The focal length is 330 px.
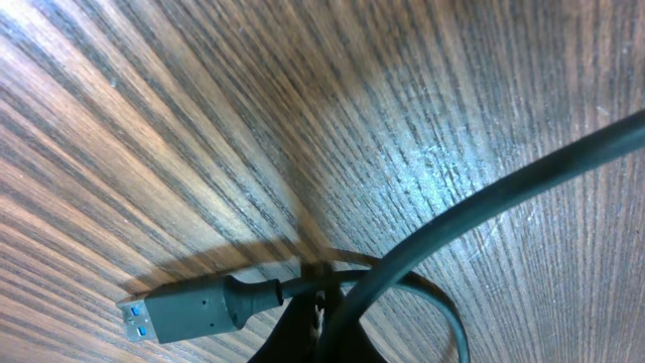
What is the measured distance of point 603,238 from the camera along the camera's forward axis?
87mm

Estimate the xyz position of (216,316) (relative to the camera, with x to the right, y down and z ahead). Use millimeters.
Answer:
(-29, 36, 87)

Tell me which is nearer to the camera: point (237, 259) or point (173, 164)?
point (173, 164)

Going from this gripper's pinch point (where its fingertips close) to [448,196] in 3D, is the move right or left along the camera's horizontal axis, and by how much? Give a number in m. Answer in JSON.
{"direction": "right", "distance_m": 0.029}

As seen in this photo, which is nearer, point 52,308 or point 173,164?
point 173,164

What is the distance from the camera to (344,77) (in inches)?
2.17

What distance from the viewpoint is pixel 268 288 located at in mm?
90

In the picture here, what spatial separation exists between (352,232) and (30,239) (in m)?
0.078

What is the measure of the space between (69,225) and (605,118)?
0.117 metres

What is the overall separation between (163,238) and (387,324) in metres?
0.079

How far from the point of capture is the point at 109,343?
11.5cm

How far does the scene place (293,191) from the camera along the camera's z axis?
0.071 meters

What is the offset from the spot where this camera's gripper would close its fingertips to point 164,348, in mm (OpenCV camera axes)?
(-57, 27, 24)

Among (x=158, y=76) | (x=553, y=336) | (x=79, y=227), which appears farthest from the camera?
(x=553, y=336)

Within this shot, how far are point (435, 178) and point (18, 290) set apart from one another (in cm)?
11.7

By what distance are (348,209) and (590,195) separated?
5.7 centimetres

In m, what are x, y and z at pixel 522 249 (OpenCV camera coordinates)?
(0.054, 0.018, 0.088)

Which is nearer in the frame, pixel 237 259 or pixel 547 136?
pixel 547 136

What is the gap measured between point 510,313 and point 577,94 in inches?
3.26

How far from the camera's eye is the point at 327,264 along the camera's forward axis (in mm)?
89

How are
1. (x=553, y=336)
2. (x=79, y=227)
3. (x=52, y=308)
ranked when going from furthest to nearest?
(x=553, y=336)
(x=52, y=308)
(x=79, y=227)

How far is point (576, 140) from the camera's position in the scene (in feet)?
0.208

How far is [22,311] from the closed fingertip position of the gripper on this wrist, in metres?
0.092

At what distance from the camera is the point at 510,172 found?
7.0 centimetres

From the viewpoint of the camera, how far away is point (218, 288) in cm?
8.5

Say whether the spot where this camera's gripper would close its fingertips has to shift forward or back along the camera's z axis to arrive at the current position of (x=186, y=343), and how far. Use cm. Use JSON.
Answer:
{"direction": "forward", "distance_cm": 2.2}

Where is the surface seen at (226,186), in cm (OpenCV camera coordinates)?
(-2.1, 0.1, 7.0)
